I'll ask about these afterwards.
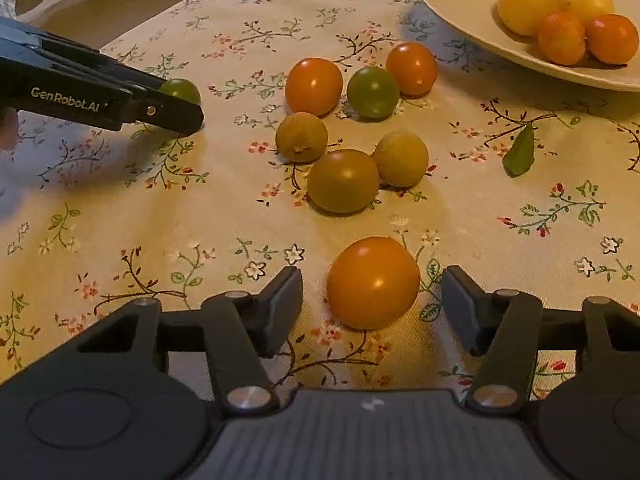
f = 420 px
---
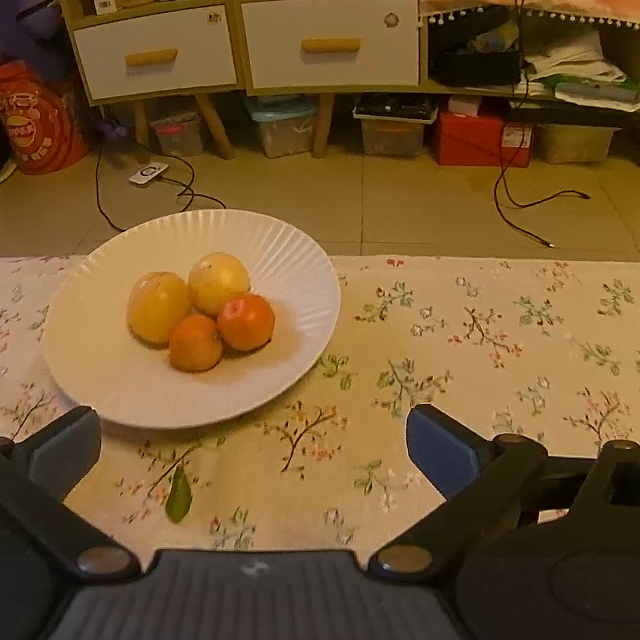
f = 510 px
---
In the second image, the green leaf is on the left.
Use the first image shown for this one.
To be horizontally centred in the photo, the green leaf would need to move left.
